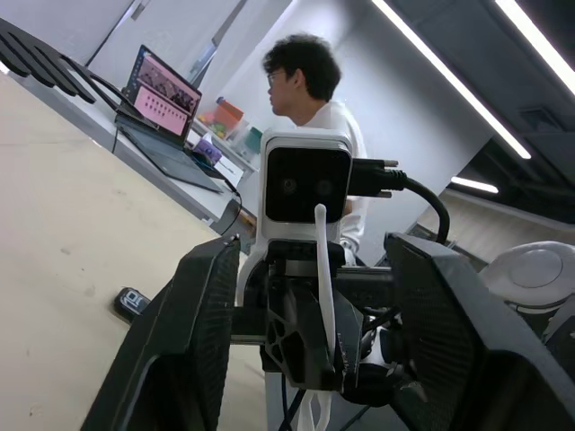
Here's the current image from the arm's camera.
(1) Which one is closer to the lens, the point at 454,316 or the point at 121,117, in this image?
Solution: point at 454,316
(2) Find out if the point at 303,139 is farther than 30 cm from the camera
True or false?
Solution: false
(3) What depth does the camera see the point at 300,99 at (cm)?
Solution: 112.8
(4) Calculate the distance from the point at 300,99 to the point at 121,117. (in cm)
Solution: 53.3
